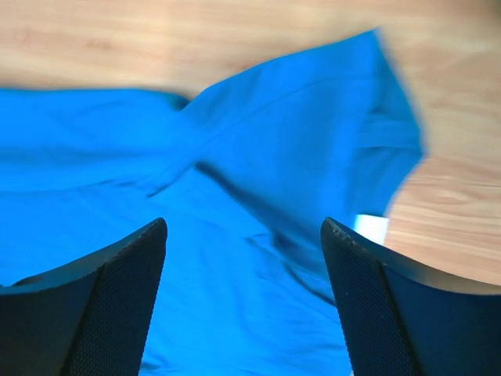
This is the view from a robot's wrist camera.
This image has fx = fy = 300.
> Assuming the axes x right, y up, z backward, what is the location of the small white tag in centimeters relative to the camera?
(10.8, -3.5, -25.9)
